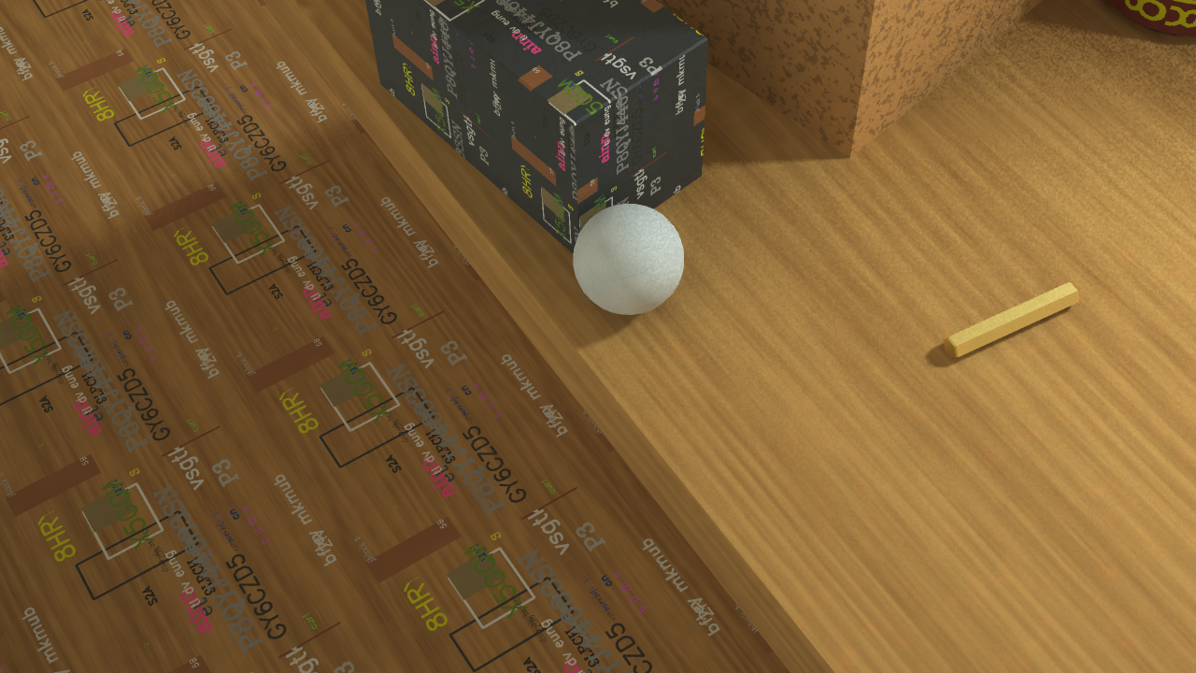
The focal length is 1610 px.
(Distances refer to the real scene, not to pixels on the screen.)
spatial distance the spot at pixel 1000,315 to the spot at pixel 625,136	15 cm
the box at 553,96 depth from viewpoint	55 cm
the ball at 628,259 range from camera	56 cm
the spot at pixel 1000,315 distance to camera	57 cm
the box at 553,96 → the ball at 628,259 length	6 cm
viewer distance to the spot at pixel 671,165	60 cm
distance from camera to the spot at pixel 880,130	64 cm
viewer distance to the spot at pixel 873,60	59 cm
